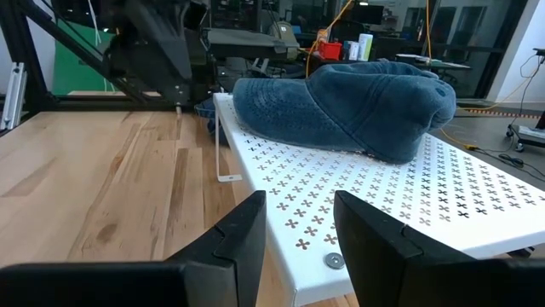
the hat at (366,107) depth from viewpoint:
25 cm.
the hat at (366,107) vertical misalignment, end effector frame:
Up 1 cm.
left or right the hat at (366,107):
Right.
